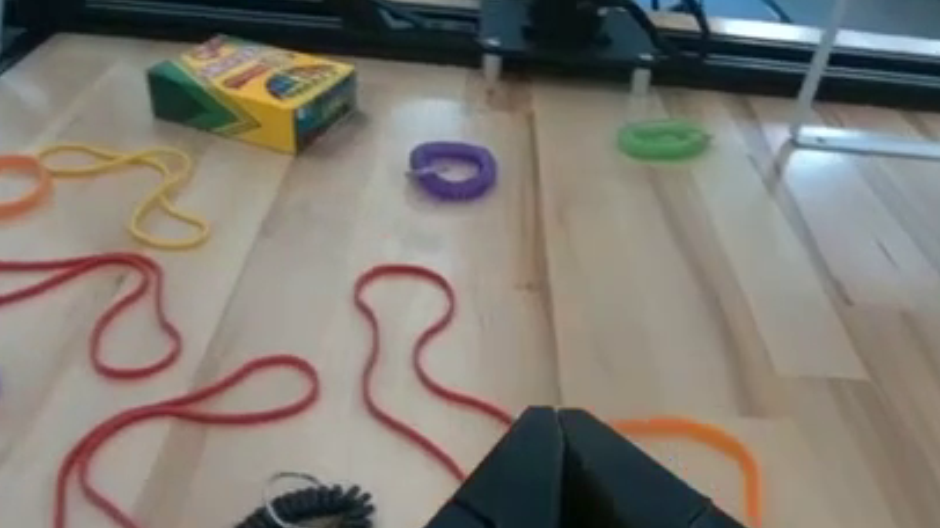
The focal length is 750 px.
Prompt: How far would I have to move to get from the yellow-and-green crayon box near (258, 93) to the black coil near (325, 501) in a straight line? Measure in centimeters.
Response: 26.8 centimeters.

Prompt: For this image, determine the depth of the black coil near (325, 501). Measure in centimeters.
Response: 23.2 centimeters.

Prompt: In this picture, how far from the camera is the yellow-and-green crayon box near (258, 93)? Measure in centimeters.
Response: 41.4 centimeters.

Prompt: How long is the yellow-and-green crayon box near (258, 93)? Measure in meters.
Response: 0.112 meters.

